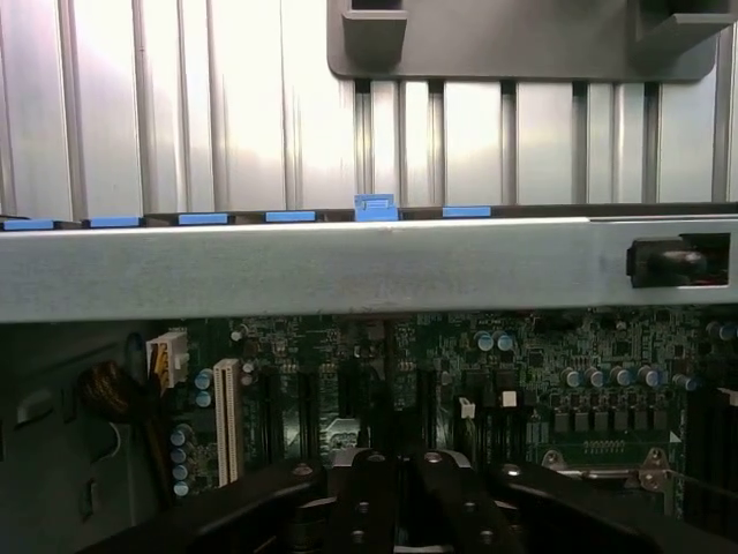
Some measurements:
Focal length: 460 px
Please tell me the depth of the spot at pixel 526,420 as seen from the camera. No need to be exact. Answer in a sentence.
In this image, the depth of the spot at pixel 526,420 is roughly 23 centimeters.

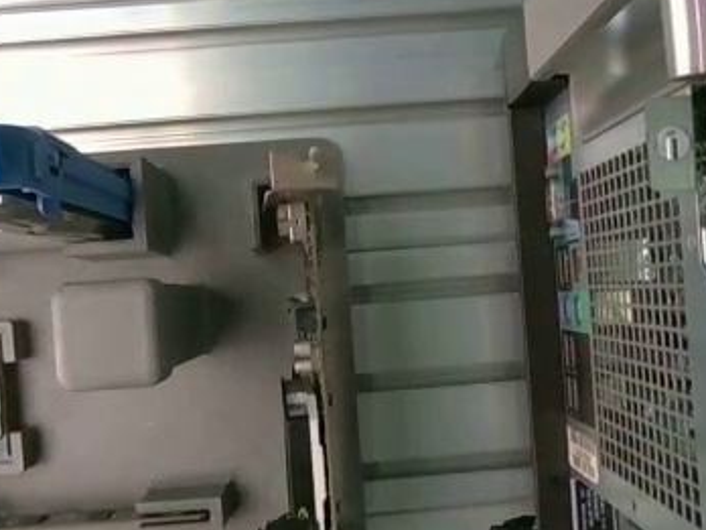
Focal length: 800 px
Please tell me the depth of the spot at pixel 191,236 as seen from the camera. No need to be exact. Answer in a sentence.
In this image, the depth of the spot at pixel 191,236 is roughly 35 centimeters.

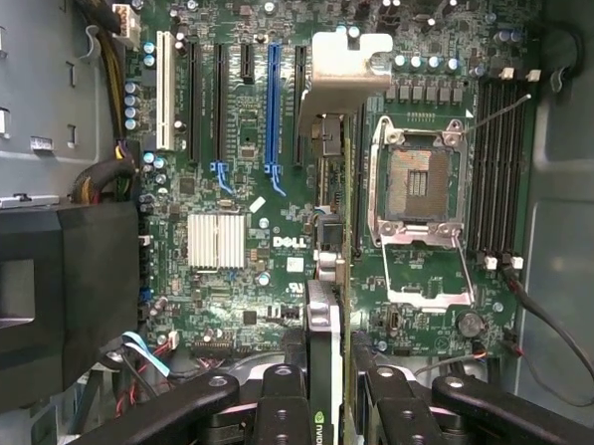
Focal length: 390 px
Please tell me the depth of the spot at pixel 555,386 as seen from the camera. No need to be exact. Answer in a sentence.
In this image, the depth of the spot at pixel 555,386 is roughly 27 centimeters.

